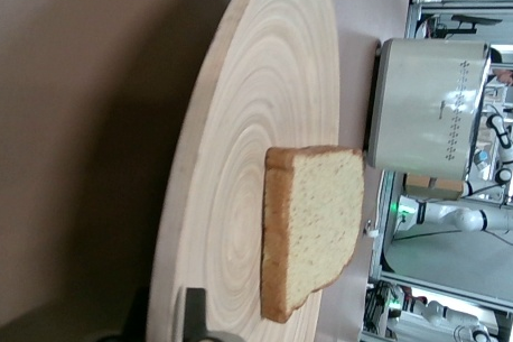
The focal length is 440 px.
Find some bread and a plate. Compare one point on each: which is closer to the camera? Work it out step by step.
Bread: at (314, 227), depth: about 31.0 cm
Plate: at (259, 156), depth: about 26.5 cm
Compare the depths: 26.5 < 31.0
Closer to the camera: plate
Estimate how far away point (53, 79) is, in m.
0.140
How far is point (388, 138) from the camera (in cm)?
77.6
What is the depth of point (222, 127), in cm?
20.2
